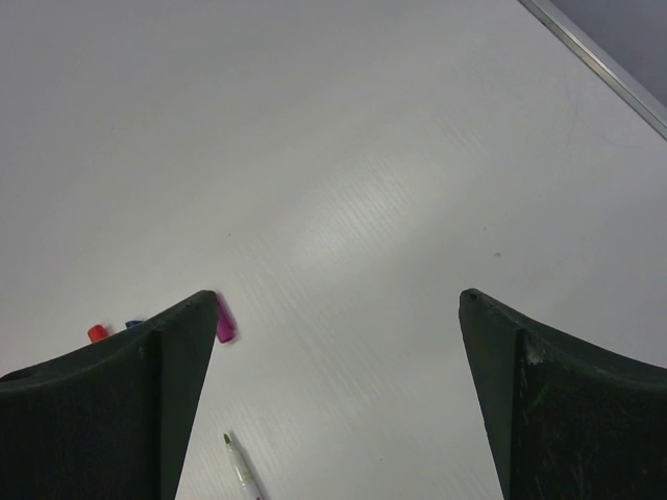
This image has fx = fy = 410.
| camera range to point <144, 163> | 35.3 centimeters |
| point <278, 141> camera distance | 33.2 centimeters |
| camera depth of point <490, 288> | 27.7 centimeters |
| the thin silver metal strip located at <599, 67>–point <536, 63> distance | 4.5 centimeters |
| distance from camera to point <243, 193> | 32.8 centimeters |
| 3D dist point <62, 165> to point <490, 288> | 38.3 centimeters |
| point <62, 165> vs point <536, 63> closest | Point <536, 63> |
